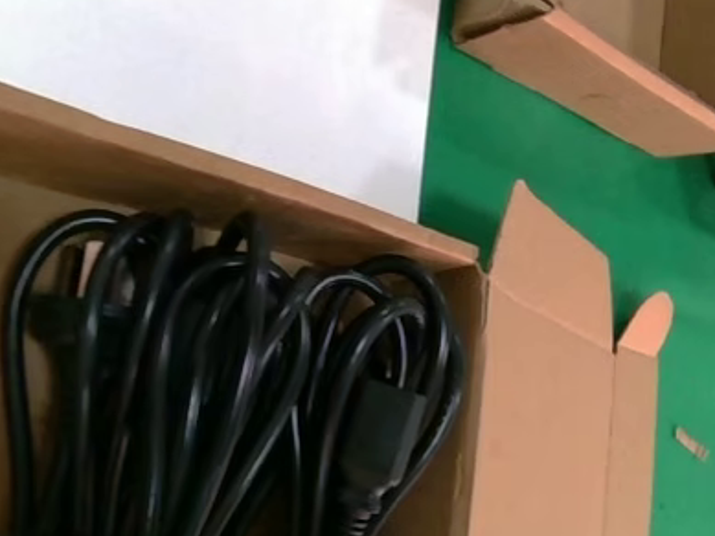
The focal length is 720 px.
Tell me the distance from the camera to pixel (x=357, y=213). Answer in inches. Use a full sentence.
The distance from the camera to pixel (x=357, y=213) is 9 in.
Depth estimate for pixel (x=644, y=397), please. Answer in inches. Use a full sentence.
Along the camera's viewing axis, pixel (x=644, y=397) is 17 in out.
What is the distance between the camera and pixel (x=313, y=48) in inches? Use a full sentence.
The camera depth at pixel (x=313, y=48) is 11 in.
